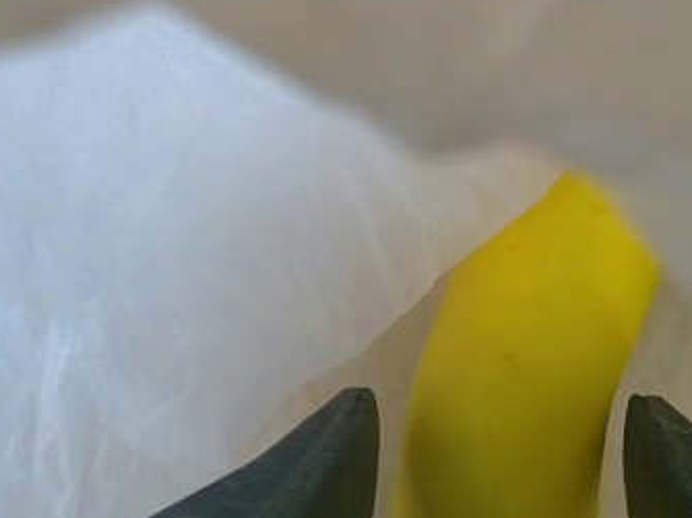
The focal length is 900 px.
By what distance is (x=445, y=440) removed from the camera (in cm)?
13.5

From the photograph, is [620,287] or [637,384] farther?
[637,384]

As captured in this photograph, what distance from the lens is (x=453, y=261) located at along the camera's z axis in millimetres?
167

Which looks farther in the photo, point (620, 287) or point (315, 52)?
point (315, 52)

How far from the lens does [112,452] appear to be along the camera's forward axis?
0.575 ft

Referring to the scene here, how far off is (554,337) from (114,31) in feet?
0.337

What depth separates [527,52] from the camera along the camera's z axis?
16.6 cm

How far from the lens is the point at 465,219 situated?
0.548 feet

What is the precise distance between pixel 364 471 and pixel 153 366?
59 millimetres

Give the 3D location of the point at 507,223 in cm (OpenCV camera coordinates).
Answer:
(2.8, -0.6, 15.1)

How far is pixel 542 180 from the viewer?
16.5cm

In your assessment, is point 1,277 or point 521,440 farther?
point 1,277

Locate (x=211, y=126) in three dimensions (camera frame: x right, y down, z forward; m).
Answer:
(-0.024, -0.025, 0.176)

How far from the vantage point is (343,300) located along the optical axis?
170 millimetres

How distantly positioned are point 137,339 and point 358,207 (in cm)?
4.8

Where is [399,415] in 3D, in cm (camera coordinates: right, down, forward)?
(1.0, 2.9, 16.5)

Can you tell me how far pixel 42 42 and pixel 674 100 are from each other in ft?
0.391

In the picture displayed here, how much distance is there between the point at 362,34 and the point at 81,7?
5.3 cm

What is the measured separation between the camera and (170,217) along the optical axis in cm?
17.7

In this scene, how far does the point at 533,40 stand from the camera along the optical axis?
0.544ft

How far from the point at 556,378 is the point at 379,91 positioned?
0.067 m
